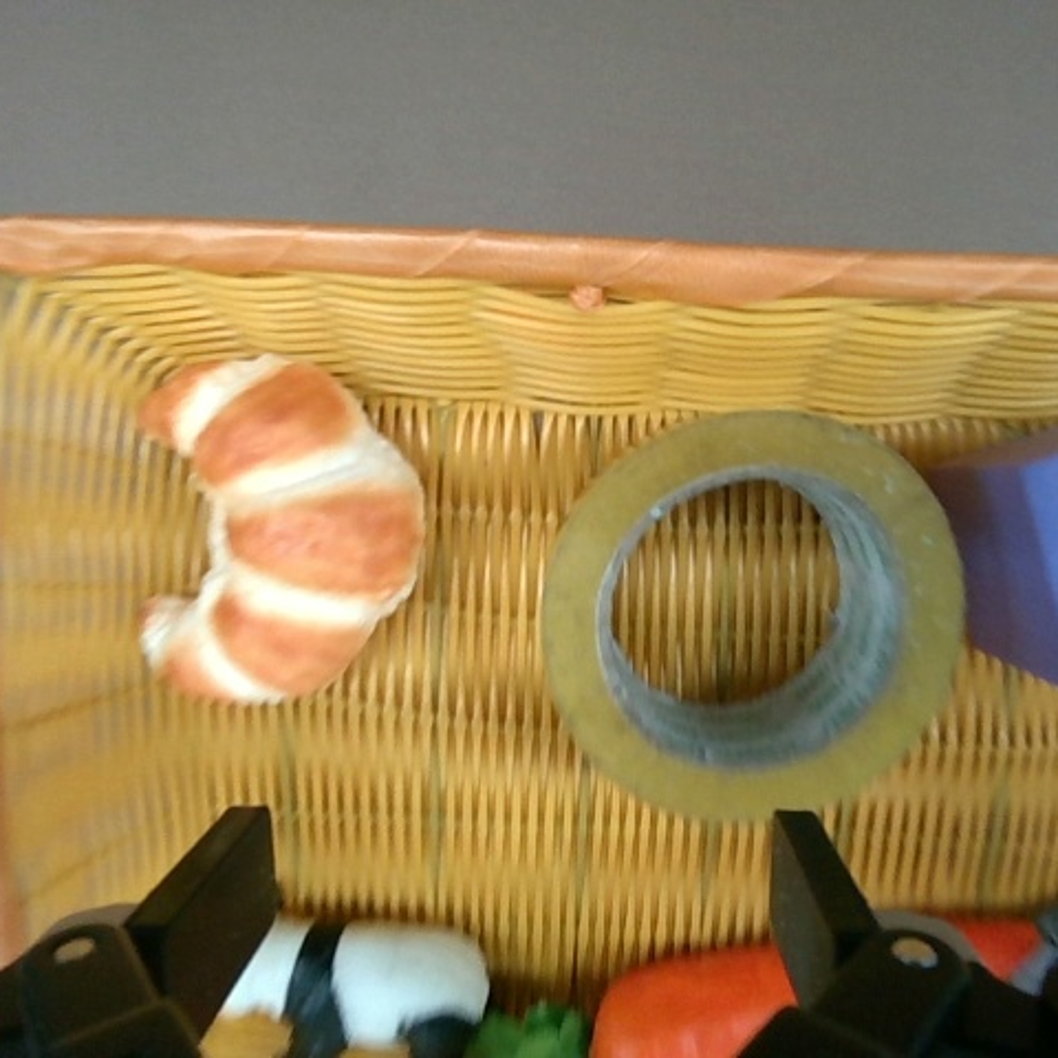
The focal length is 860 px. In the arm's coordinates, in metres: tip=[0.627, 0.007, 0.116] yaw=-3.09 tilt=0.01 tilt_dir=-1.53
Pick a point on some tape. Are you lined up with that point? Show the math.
Tape: at (750, 613)
Spot straight below the gripper: (544, 703)
Offset right in the image: about 0.068 m
Offset up in the image: about 0.029 m
Image right, in the arm's axes = (cos(yaw), sin(yaw)) = (cos(-3.09), sin(-3.09)) = (-0.999, -0.052)
Image up, in the arm's axes = (-sin(yaw), cos(yaw)) = (0.052, -0.999)
Move = offset right * image right + offset up * image up = 0.068 * (-0.999, -0.052) + 0.029 * (0.052, -0.999) = (-0.066, -0.033) m
Goal = tip + move = (0.627, 0.007) + (-0.066, -0.033) = (0.561, -0.026) m
Distance to move = sqrt((-0.066)^2 + (-0.033)^2) = 0.074 m
Lined up (within 0.02 m)? 0.074 >= 0.02, so no
